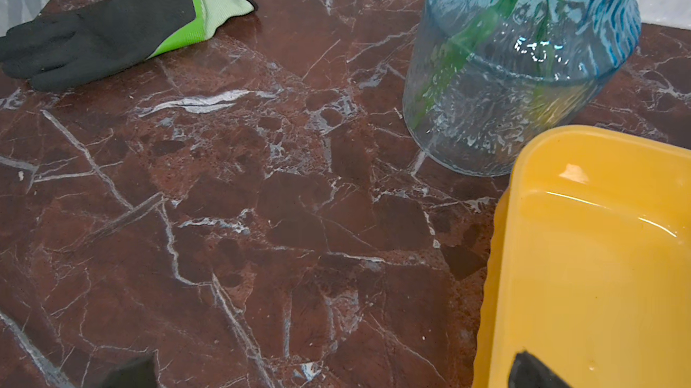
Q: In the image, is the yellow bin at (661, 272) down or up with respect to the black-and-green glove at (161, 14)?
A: down
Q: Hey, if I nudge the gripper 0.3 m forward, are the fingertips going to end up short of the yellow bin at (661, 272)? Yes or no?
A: No
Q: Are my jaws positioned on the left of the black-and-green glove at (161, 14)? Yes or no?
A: No
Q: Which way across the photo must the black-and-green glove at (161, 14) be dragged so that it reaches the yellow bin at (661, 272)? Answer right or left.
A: right
